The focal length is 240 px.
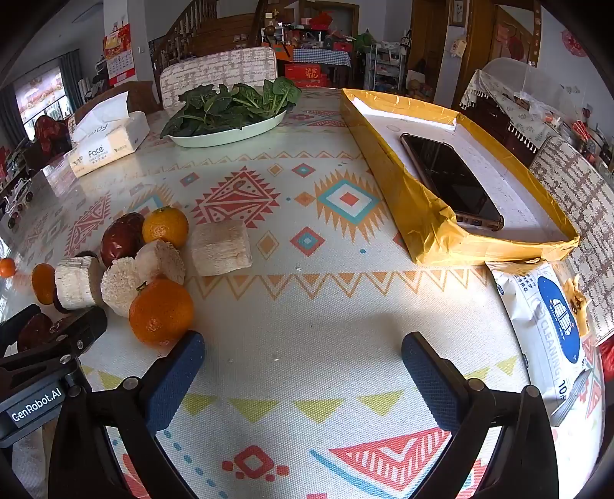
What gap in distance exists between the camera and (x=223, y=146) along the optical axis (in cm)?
24.4

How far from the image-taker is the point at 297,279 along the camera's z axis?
5.39 inches

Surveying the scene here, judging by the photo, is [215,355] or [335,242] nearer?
[215,355]

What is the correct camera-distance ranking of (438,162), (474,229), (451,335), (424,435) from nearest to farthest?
(424,435) < (451,335) < (474,229) < (438,162)

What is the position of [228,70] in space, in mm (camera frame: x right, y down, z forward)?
(-245, -639, 546)

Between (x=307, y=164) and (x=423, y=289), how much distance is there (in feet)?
0.51

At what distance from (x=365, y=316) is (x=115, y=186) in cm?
31.0

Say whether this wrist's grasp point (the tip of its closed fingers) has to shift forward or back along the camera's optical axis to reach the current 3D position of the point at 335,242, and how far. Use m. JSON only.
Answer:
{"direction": "forward", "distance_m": 0.025}

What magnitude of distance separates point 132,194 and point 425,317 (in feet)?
0.94

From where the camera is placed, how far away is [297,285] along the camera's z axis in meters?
0.14

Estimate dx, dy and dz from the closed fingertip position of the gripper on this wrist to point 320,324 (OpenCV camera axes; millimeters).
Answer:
(8, -6, -9)

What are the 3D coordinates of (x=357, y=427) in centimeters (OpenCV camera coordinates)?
(2.5, 7.5, 8.9)

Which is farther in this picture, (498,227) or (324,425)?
(498,227)

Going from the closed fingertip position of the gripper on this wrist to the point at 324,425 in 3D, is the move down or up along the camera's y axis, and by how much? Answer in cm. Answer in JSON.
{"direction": "down", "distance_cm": 3.7}

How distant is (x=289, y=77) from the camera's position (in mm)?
1526

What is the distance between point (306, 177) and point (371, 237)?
0.08 meters

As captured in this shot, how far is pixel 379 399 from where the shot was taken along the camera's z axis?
96 mm

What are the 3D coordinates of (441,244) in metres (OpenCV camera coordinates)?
(0.077, -0.011, 0.115)

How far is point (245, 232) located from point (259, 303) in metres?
0.04

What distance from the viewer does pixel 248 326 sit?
0.12 metres

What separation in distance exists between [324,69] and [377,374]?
304.7 centimetres

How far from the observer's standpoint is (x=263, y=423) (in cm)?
9.0

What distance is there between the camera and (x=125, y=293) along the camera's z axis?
4.14 inches

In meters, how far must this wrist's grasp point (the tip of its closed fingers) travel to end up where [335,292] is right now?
0.03

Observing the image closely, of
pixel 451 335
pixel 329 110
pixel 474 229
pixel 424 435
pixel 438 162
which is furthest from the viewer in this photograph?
pixel 329 110

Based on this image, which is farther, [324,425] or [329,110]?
[329,110]

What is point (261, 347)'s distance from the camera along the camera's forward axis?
0.370 feet
